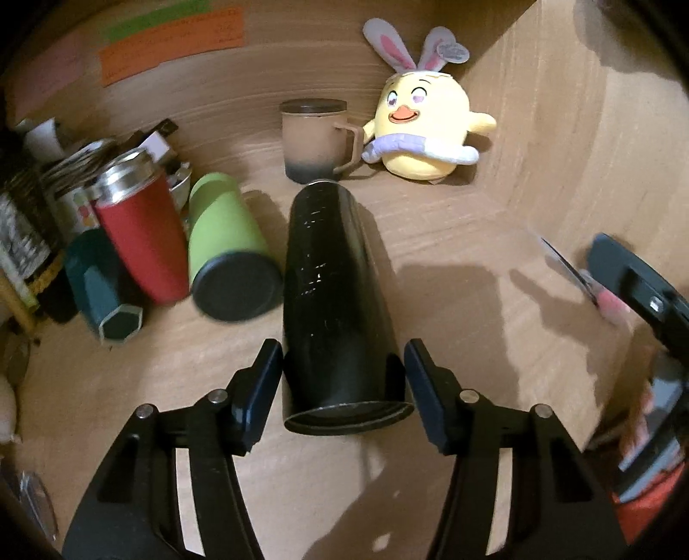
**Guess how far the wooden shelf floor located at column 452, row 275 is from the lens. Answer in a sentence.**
Relative to the camera, the wooden shelf floor located at column 452, row 275 sits at a depth of 9.2 inches.

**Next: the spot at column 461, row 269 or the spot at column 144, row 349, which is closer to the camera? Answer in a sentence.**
Of the spot at column 461, row 269 and the spot at column 144, row 349, nearest the camera position is the spot at column 144, row 349.

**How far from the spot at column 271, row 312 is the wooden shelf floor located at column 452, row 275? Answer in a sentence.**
From the wooden shelf floor located at column 452, row 275 to the spot at column 271, row 312 it is 6.4 inches.

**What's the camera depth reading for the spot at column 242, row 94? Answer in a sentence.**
The spot at column 242, row 94 has a depth from the camera of 11.2 inches.

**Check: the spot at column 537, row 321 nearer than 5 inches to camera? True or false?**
False

